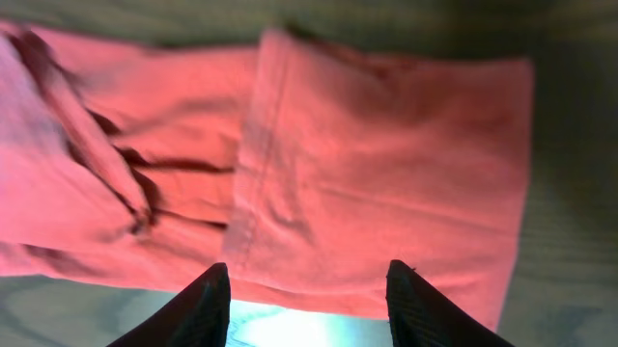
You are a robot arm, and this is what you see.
> sideways offset the cloth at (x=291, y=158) vs gripper
Give it in inches.
Left by 0.4 inches
> How much reach is still needed along the approach axis to get level with the cloth? Give it in inches.
4.8 inches
